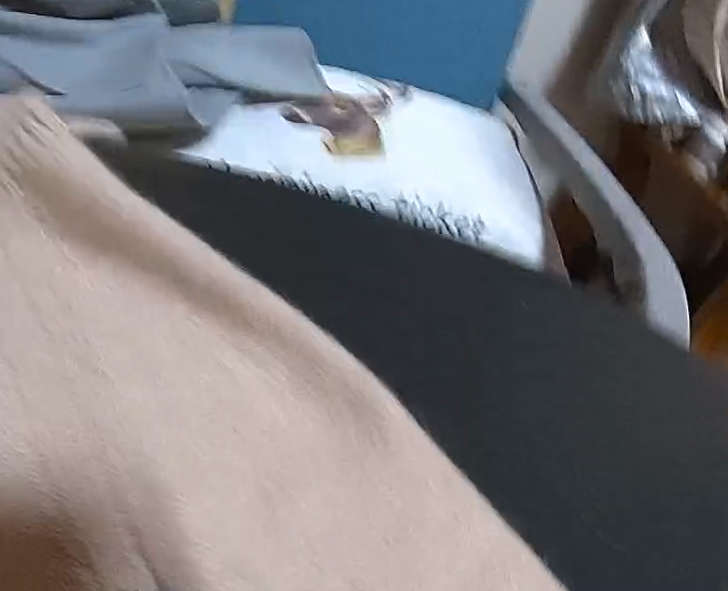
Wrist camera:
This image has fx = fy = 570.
(1) From where the camera is, is the surface at (512,452) the more distant one compared to the surface at (72,36)?
Solution: No.
(2) The surface at (326,116) closer than 76 cm to the lens?
Solution: Yes.
(3) Find the depth of the surface at (477,55). (in cm)
Solution: 74.1 cm.
(4) Depth-wise, which is further back, the surface at (672,363) or the surface at (131,166)?
Solution: The surface at (672,363).
(5) distance from camera to the surface at (5,167)? (in cm)
Solution: 18.1 cm.
